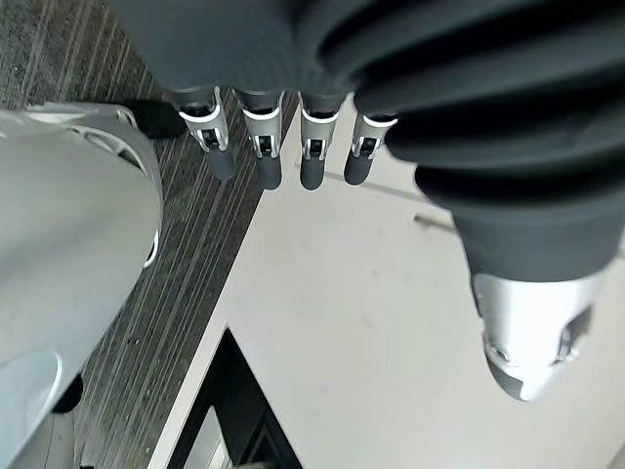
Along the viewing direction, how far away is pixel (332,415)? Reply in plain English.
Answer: From the lens, pixel (332,415) is about 517 millimetres away.
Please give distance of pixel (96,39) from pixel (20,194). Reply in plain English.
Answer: The 3D distance between pixel (96,39) and pixel (20,194) comes to 591 millimetres.
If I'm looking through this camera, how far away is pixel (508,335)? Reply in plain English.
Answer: Relative to the camera, pixel (508,335) sits at a depth of 104 millimetres.
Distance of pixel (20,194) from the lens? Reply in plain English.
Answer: The distance from the camera to pixel (20,194) is 167 millimetres.
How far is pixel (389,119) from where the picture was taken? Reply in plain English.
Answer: Seen from the camera, pixel (389,119) lies at a depth of 119 millimetres.
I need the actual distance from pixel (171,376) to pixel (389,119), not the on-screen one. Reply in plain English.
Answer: A string stretched from pixel (171,376) to pixel (389,119) would measure 1050 millimetres.
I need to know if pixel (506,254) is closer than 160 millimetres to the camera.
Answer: Yes
